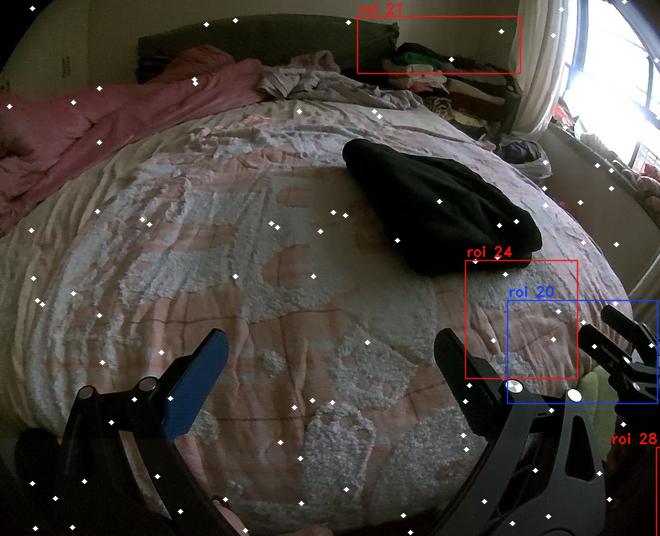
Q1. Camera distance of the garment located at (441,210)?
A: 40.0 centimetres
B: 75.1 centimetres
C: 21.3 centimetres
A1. C

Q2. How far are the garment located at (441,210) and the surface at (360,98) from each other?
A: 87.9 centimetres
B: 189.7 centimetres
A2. A

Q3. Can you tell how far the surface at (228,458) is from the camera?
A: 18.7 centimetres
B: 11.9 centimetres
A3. B

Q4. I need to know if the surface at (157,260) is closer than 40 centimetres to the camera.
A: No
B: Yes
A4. B

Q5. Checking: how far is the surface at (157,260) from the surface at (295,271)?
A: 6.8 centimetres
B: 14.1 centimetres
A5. B

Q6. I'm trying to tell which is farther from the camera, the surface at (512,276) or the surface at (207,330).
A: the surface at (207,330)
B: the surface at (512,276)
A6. B

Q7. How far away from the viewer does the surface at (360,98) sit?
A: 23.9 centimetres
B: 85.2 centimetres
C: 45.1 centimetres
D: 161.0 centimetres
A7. B

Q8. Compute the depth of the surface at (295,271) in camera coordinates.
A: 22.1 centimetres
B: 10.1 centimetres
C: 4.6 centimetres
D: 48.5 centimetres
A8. A

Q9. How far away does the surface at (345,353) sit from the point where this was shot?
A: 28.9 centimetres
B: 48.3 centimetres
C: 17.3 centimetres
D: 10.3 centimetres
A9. C

